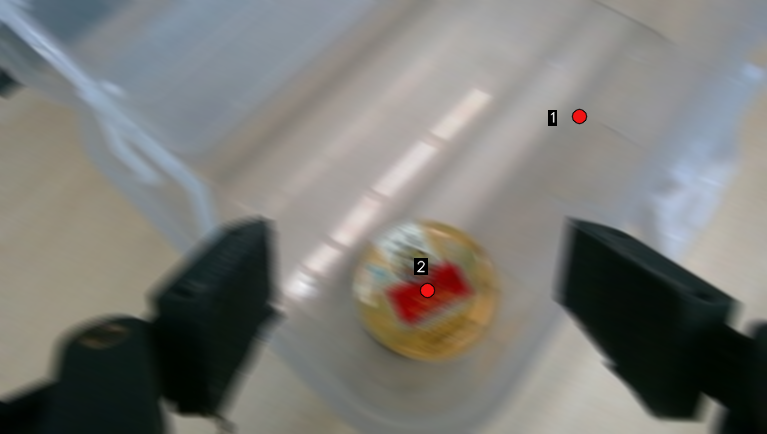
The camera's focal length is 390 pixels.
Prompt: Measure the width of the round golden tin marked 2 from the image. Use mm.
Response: 68 mm

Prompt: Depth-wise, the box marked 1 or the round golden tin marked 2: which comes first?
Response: the round golden tin

